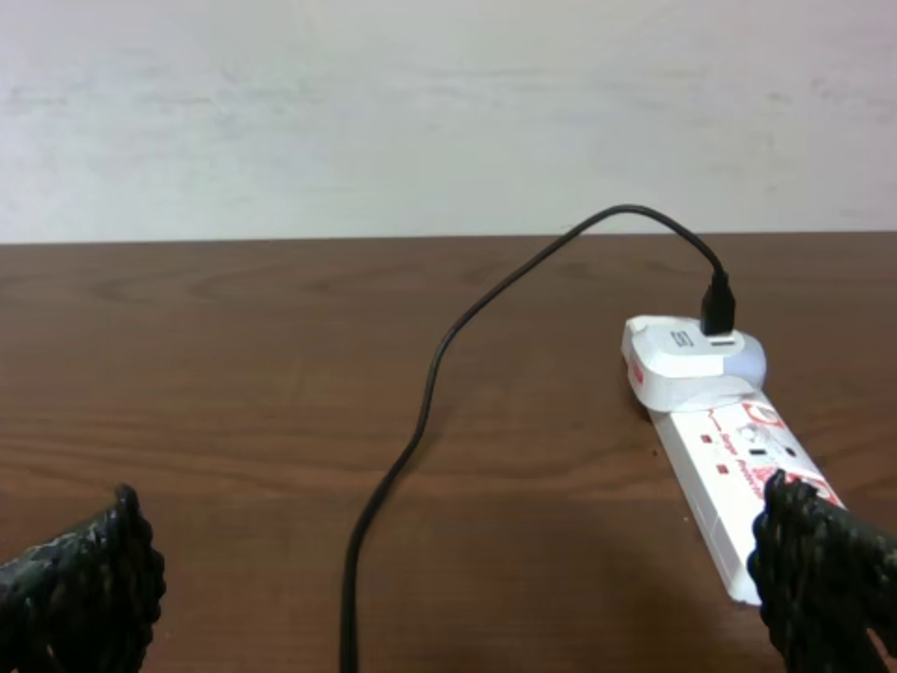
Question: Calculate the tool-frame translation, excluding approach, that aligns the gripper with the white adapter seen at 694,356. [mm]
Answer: Right by 134 millimetres; down by 75 millimetres.

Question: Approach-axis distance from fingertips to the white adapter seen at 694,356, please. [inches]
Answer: Approx. 8.7 inches.

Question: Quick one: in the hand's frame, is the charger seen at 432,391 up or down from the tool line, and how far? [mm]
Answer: Down by 127 millimetres.

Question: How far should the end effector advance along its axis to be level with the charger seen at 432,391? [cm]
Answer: Approx. 27.1 centimetres.

